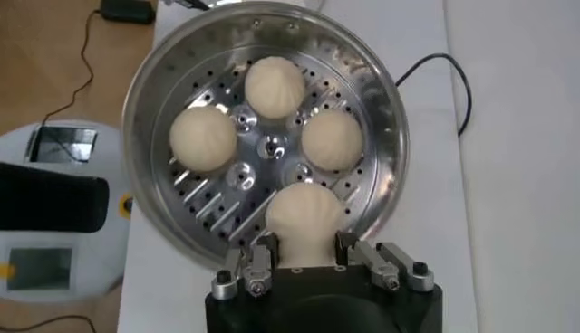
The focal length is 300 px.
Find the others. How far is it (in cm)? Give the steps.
Pixel: (202, 140)
Opposite edges: (170, 143), (236, 134)
Size in the image = √((236 − 170)² + (143 − 134)²) = 67 px
Real size ≈ 7.3 cm
Distance = focal length × real size / size in the image = 300 × 7.3 / 67 = 32.7 cm
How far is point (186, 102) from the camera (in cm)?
37.4
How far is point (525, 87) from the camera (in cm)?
59.6
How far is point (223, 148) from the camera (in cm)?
33.4
